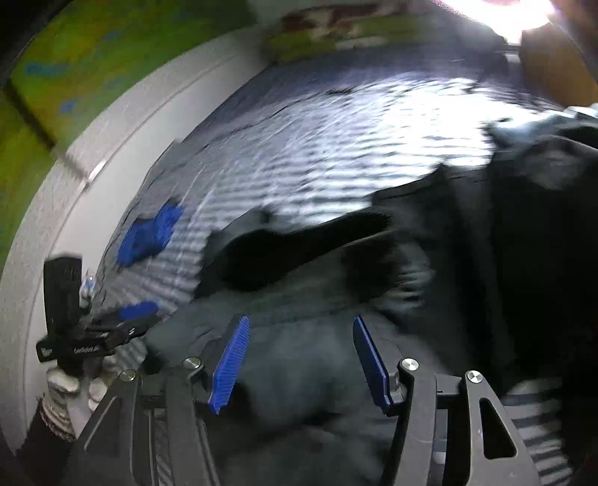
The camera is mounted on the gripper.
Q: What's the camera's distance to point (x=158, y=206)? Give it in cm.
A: Point (x=158, y=206) sits about 46.4 centimetres away.
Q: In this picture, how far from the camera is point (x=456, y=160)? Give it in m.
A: The depth is 0.200 metres.
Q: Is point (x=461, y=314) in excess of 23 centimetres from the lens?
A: No
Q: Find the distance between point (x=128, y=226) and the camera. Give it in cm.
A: Approximately 51.5 centimetres.
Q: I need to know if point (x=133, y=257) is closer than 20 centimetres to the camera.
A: No
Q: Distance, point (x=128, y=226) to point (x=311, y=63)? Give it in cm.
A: Roughly 89.7 centimetres in a straight line.
